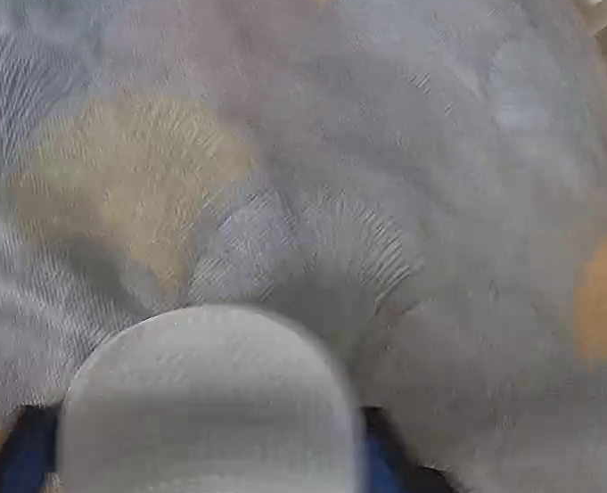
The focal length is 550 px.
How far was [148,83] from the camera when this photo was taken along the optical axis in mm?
132

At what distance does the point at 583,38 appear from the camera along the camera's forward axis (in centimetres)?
17.3

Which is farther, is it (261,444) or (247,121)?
(247,121)

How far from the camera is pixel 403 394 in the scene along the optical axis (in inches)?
4.94

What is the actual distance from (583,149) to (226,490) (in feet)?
0.46

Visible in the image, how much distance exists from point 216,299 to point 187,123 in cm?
4.4

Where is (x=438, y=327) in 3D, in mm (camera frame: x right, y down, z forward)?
(34, 19, 131)

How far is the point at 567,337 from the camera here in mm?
138

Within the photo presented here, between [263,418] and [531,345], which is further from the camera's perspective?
[531,345]

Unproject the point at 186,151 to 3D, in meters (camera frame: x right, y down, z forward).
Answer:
(-0.028, -0.023, 0.130)

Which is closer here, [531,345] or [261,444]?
[261,444]

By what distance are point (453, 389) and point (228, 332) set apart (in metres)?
0.06

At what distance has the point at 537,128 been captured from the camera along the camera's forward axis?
15.2 centimetres

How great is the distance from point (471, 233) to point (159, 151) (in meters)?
0.08

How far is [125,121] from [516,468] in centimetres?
13.2

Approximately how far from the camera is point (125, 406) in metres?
0.11

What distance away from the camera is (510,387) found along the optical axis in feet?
0.43

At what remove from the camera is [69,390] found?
4.24 inches

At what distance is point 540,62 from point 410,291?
0.09m

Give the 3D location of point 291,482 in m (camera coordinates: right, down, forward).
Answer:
(-0.001, 0.049, 0.108)

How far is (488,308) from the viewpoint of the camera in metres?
0.14
